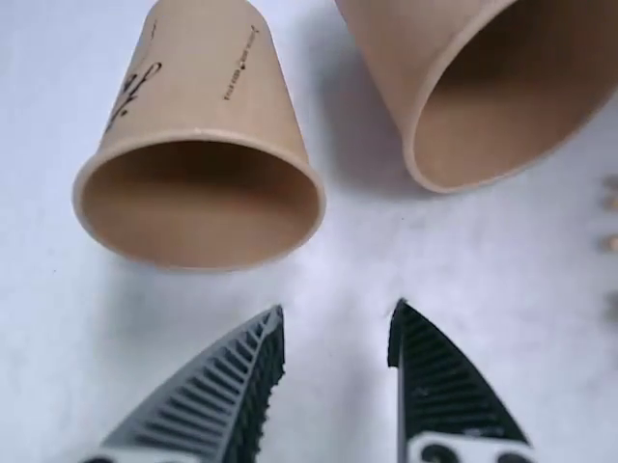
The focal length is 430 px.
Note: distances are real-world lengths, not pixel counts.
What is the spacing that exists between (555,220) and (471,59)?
71 millimetres

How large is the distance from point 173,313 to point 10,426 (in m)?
0.083

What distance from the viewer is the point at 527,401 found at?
0.127 metres

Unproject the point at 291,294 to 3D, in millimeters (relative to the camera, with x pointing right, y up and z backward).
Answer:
(-7, -23, -160)

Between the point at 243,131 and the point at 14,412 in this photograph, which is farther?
the point at 14,412

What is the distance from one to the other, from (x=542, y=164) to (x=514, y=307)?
5.1cm

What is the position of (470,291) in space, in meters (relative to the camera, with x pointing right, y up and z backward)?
(0.052, -0.019, -0.142)

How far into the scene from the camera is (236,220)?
173 mm

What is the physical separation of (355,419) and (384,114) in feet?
0.373

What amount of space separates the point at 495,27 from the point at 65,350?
21.4 centimetres

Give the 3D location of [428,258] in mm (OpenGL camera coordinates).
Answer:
(41, -9, -150)

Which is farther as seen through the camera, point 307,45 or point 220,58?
point 307,45

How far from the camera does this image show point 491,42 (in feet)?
0.546

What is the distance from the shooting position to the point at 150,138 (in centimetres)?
10.5

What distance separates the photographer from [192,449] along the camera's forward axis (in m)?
0.079

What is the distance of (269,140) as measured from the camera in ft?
0.373

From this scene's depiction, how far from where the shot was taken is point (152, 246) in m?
0.156

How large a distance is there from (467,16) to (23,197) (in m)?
0.218

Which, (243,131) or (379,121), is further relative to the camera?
(379,121)

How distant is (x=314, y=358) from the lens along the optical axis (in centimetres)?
15.0

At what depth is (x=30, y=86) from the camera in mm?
248
